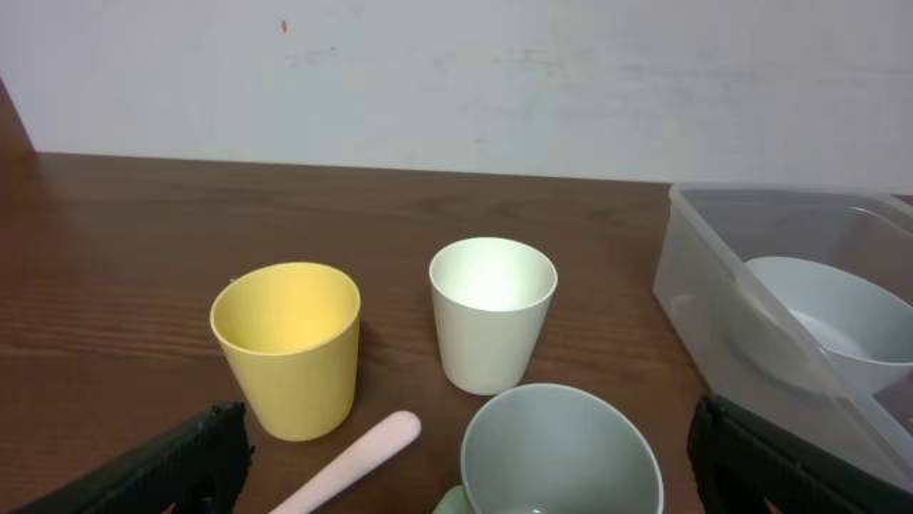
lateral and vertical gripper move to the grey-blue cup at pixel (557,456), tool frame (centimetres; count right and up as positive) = 4.7, -10.9
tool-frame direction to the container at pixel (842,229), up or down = down
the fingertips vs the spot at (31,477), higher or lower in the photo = higher
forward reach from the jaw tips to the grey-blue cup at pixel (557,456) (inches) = 3.3
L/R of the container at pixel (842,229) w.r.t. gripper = right
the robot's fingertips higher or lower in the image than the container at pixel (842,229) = lower
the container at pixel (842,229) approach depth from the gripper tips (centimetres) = 28.1
